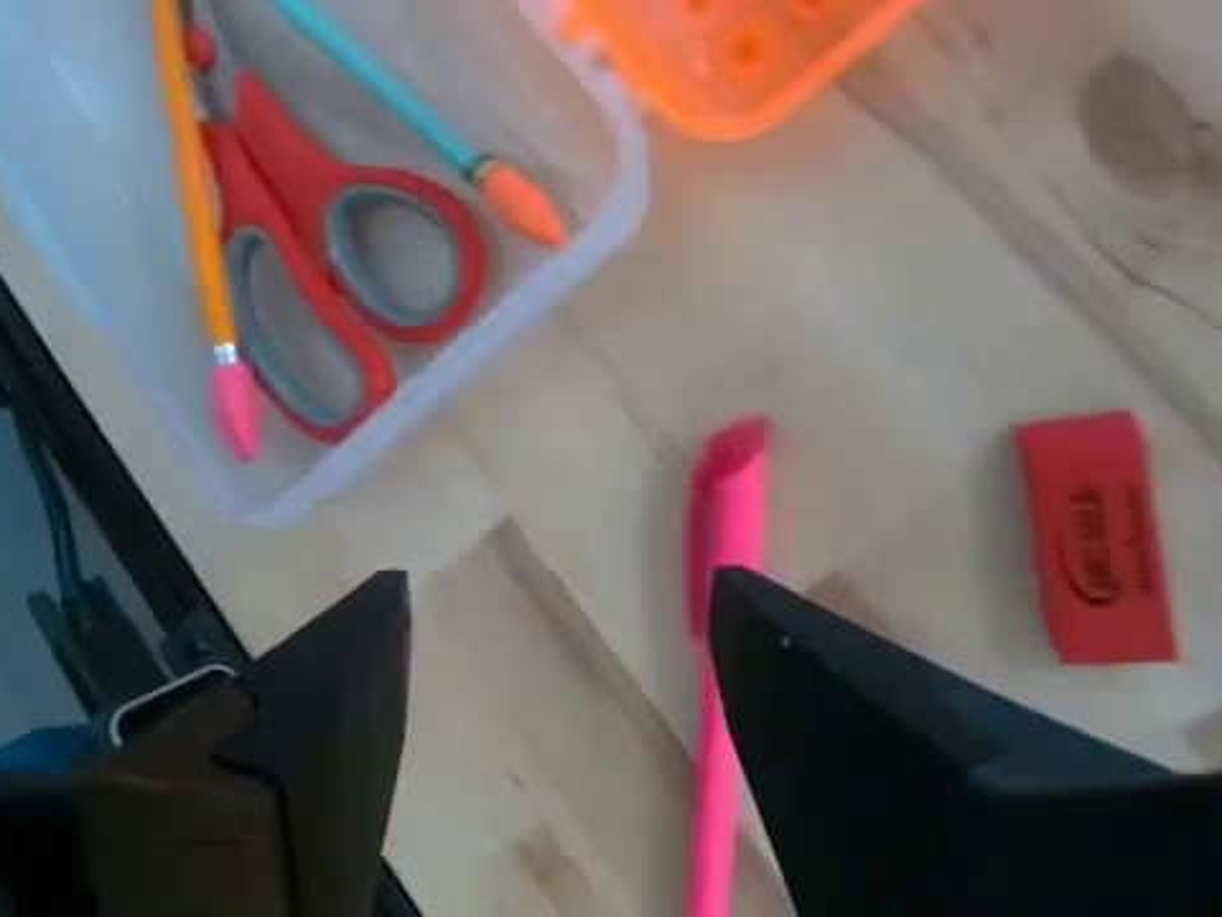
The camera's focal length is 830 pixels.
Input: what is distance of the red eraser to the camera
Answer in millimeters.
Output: Maybe 167 mm.
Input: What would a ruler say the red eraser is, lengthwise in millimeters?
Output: I make the red eraser about 51 mm.
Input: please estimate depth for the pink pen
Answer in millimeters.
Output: 200 mm.
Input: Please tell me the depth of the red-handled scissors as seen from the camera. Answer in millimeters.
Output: 221 mm or so.
